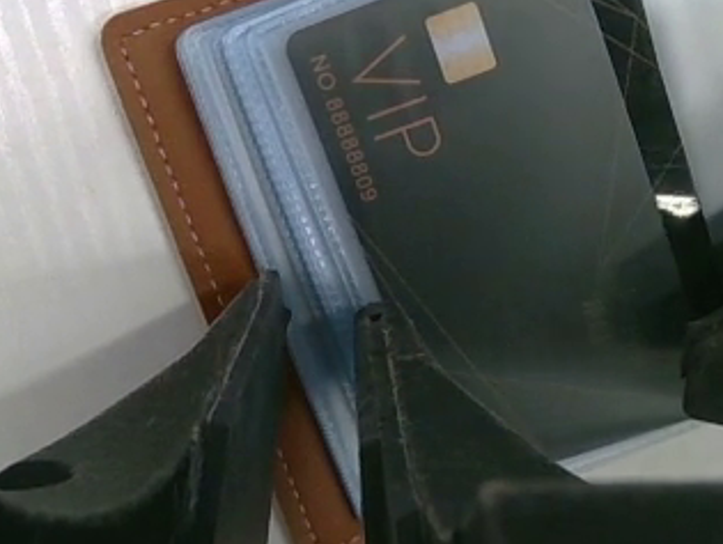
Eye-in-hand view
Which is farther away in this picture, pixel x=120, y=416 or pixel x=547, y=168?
pixel x=547, y=168
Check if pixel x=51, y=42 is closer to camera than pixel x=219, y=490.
No.
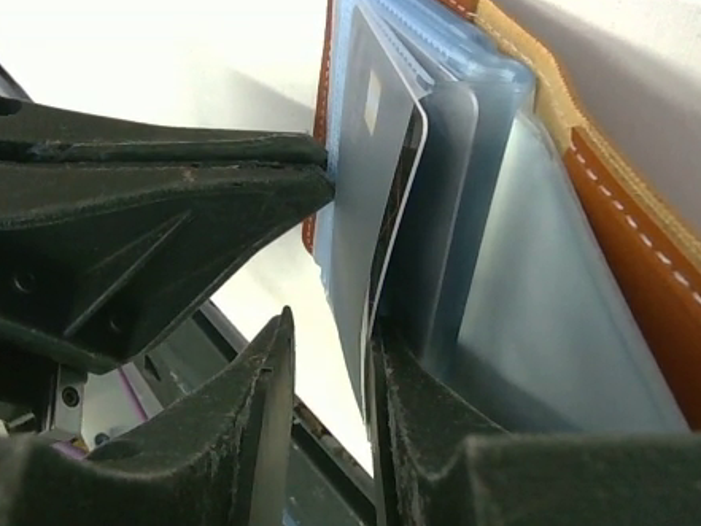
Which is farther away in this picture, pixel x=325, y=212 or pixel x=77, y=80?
pixel x=77, y=80
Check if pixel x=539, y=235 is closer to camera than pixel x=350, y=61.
Yes.
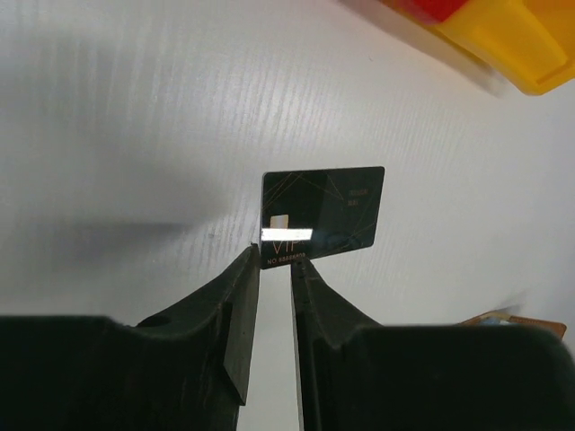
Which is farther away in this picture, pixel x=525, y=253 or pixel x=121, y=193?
pixel x=525, y=253
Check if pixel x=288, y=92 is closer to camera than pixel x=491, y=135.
Yes.
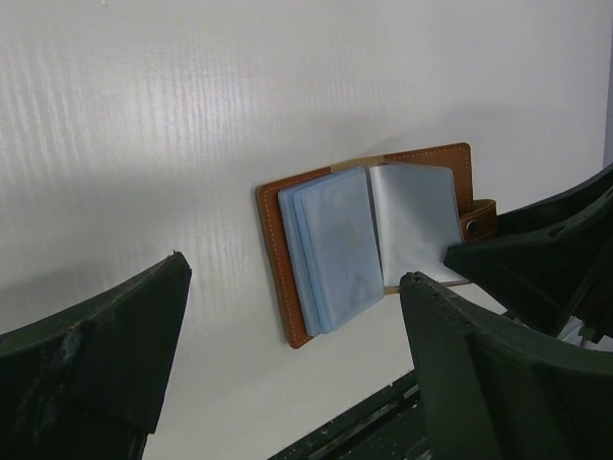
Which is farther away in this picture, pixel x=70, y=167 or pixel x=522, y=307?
pixel x=522, y=307
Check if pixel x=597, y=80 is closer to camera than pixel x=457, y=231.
No.
